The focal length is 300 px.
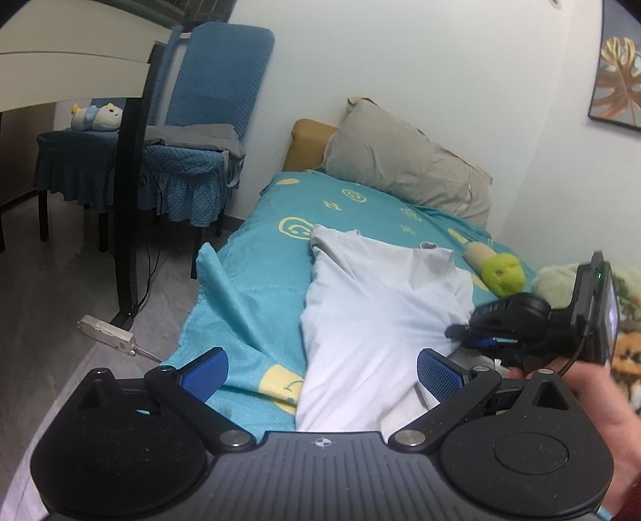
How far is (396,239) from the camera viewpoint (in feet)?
2.059

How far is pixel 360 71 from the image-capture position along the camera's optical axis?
0.988 meters

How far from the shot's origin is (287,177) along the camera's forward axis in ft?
2.933

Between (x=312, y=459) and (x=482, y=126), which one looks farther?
(x=482, y=126)

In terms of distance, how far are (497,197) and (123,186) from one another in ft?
4.874

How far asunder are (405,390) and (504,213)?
1.405 m

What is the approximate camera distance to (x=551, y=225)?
100.4 centimetres

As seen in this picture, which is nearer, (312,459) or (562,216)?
(312,459)

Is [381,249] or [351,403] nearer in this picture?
[351,403]

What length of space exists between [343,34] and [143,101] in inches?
35.10

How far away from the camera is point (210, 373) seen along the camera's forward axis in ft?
0.380

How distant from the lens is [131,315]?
0.691 meters

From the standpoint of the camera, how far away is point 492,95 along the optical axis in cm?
100.2

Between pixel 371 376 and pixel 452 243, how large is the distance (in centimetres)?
70.3

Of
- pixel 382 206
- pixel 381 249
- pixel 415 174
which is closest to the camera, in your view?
pixel 381 249

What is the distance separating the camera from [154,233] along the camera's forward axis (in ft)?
3.476

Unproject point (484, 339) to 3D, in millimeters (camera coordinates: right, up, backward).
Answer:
(167, -65, -273)

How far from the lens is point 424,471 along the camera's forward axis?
48 mm

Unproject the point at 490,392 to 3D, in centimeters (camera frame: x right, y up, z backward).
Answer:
(5.1, -3.6, -7.6)

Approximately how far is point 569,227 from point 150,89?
144.3cm

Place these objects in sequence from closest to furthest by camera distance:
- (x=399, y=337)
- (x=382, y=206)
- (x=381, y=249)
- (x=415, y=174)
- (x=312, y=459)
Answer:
(x=312, y=459), (x=399, y=337), (x=381, y=249), (x=382, y=206), (x=415, y=174)

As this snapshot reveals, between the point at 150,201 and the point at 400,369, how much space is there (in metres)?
0.878

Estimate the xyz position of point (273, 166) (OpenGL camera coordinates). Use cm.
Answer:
(-20.8, 45.9, -117.4)
